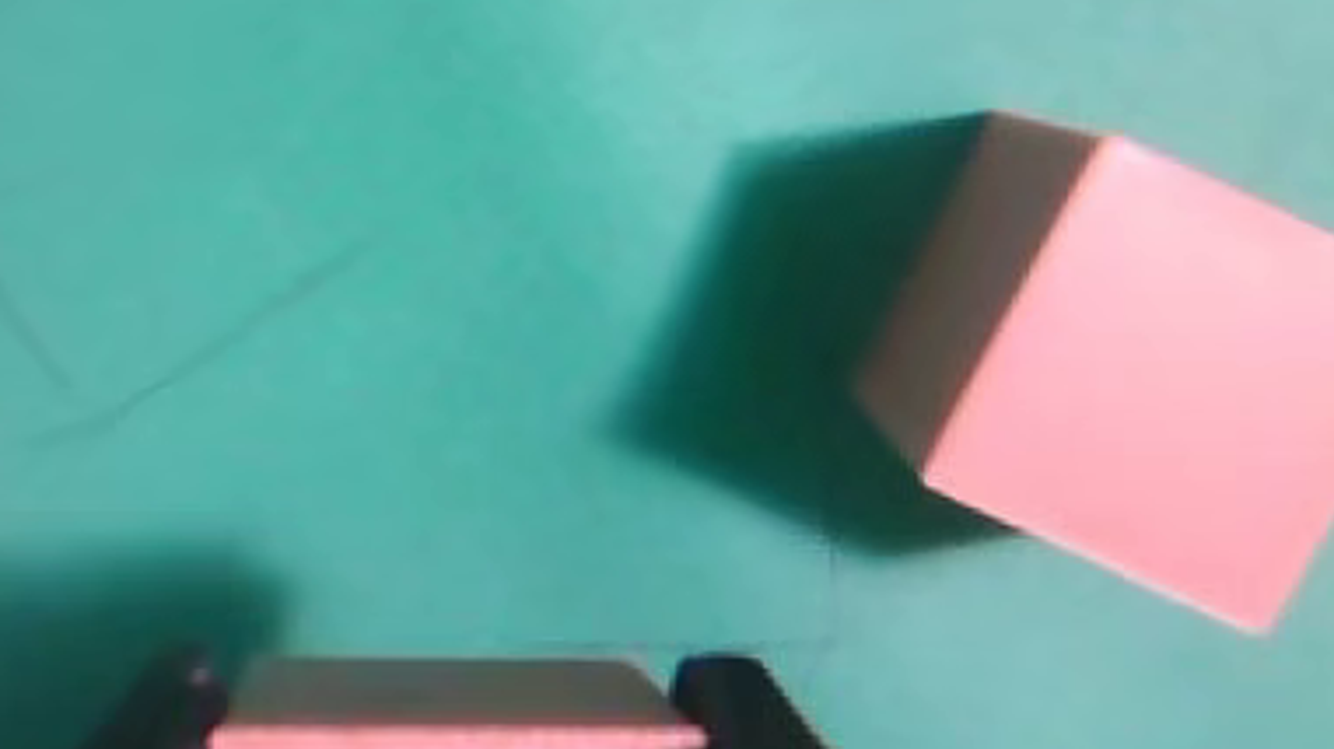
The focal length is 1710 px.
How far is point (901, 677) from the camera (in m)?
0.169
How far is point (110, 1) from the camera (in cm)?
16.0
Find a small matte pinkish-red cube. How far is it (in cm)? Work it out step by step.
Location: (1139, 365)
Edges: (1065, 542), (1230, 187)
Apparent size = sqrt((1230 - 1065)**2 + (542 - 187)**2) = 391 px
Actual size ~ 3.0 cm
Distance from the camera = focal length * actual size / apparent size = 1710 * 3.0 / 391 = 13.1 cm
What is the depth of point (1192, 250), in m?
0.131
